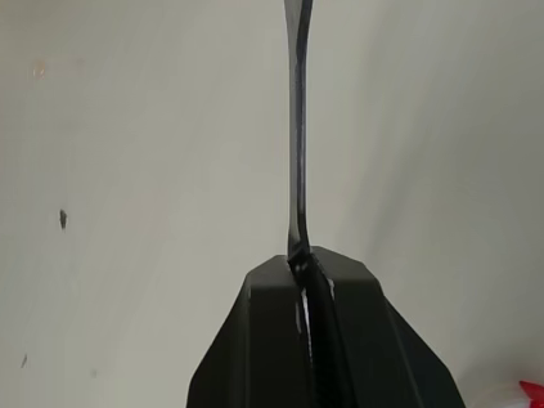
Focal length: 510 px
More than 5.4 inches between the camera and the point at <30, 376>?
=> yes
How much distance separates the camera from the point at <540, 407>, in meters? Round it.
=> roughly 0.15 meters
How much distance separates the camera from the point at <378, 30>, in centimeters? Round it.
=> roughly 17 centimeters
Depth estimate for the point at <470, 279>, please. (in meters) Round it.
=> roughly 0.17 meters
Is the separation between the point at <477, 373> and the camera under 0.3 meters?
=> yes
